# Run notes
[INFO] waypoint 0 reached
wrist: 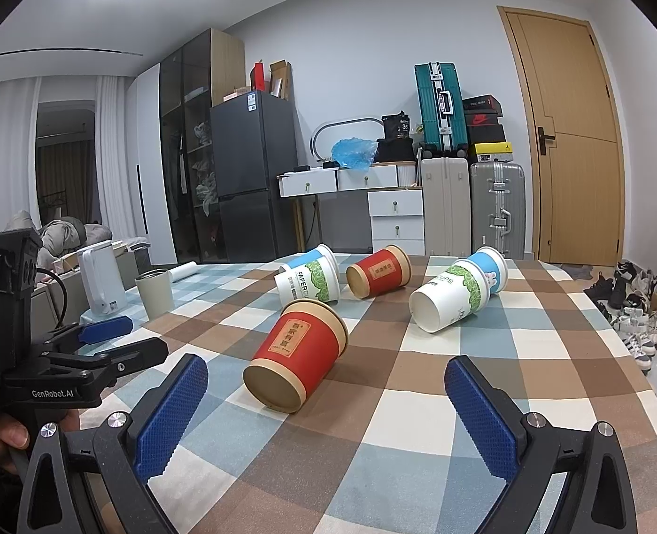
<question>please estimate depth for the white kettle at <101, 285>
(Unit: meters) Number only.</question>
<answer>0.71</answer>
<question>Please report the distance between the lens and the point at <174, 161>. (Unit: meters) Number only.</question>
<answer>2.76</answer>
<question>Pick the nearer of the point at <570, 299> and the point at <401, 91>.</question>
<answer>point at <570, 299></answer>
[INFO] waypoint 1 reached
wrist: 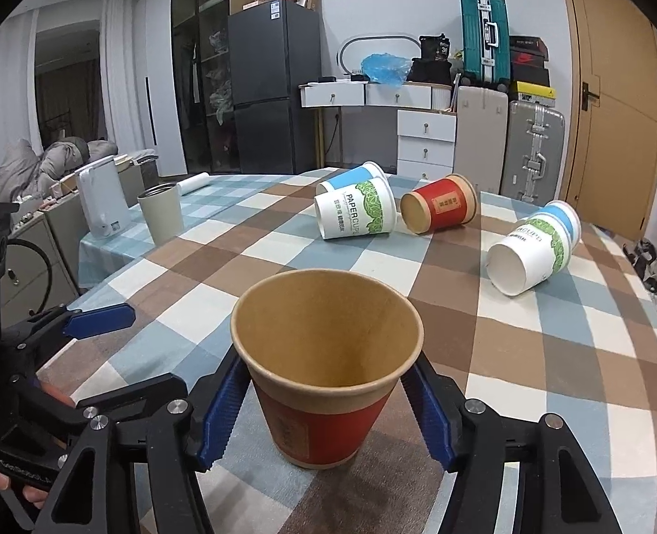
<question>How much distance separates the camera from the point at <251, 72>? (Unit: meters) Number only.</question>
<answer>1.81</answer>
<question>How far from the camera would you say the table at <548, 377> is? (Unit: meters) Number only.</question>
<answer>0.16</answer>
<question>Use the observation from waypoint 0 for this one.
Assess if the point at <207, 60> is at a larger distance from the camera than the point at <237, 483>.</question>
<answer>Yes.</answer>
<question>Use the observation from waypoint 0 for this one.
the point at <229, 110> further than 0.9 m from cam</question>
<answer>Yes.</answer>
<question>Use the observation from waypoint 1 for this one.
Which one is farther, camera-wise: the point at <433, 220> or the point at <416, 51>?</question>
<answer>point at <416, 51></answer>
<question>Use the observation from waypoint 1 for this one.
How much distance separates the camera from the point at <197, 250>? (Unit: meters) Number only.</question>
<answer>0.35</answer>
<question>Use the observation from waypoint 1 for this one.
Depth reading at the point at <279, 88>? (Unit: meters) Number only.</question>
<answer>1.80</answer>
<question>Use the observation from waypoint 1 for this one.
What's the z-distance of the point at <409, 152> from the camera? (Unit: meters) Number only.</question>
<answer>1.65</answer>
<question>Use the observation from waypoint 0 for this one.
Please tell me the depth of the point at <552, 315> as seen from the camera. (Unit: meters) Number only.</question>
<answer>0.31</answer>
